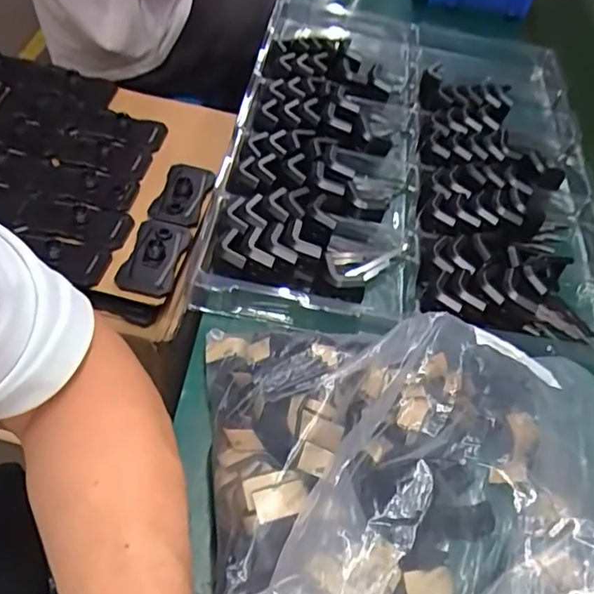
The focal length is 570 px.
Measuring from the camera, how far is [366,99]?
618mm

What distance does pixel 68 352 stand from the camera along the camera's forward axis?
1.010ft

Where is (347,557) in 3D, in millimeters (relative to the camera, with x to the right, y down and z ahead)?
(22, 113, 238)

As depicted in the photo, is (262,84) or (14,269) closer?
(14,269)

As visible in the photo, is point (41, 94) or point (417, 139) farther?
point (41, 94)

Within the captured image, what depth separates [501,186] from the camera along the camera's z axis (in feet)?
1.733

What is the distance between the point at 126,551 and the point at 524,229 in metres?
0.420

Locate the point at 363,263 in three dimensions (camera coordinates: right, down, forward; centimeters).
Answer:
(5.7, -2.8, 49.2)

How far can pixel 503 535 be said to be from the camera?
1.171ft

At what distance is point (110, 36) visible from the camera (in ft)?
3.203

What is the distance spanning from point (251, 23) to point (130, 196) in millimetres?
541

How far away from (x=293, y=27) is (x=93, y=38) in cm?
41.1

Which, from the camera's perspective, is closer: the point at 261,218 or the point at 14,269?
the point at 14,269

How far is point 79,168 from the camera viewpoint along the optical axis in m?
0.693

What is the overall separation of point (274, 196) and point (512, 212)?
0.687 ft

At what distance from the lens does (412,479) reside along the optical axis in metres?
0.253

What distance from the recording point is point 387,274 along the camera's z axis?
20.53 inches

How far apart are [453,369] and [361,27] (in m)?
0.546

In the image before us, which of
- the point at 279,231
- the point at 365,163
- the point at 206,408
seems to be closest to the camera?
the point at 206,408

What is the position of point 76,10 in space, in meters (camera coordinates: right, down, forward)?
(-0.350, -0.453, 0.937)

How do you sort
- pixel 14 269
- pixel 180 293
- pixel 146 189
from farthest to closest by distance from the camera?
pixel 146 189
pixel 180 293
pixel 14 269

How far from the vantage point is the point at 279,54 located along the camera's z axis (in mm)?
649

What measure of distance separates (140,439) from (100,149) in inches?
20.29
